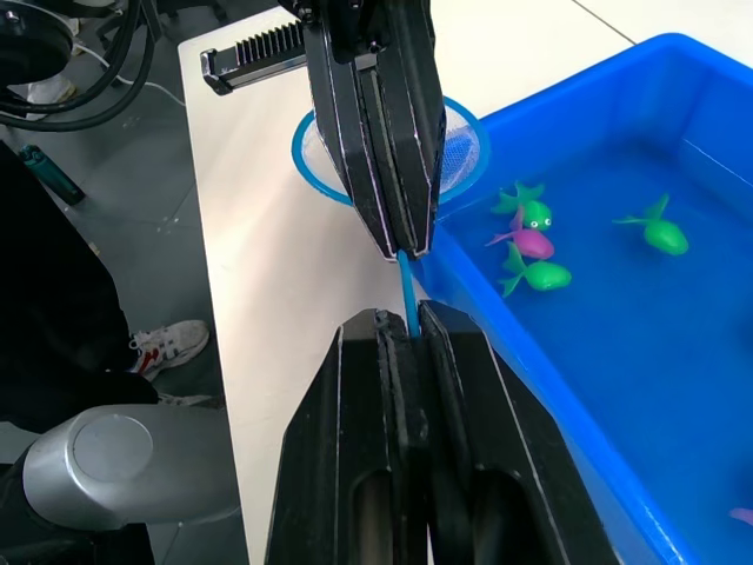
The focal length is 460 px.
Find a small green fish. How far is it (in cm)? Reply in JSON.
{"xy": [537, 214], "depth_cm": 26.5}
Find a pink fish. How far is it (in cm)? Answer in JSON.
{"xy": [532, 241], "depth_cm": 25.6}
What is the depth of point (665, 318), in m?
0.239
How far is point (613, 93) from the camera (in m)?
0.271
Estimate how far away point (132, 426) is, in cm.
35.1
